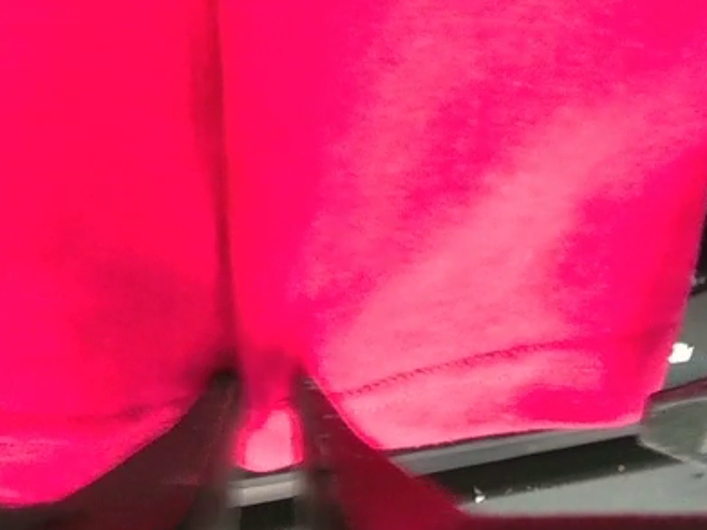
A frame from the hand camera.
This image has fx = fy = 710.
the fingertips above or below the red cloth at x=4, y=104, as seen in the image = below
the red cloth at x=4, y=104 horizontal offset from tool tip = left by 3.9 cm
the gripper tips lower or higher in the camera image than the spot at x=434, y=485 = higher
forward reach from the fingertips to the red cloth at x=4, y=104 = 1.1 cm
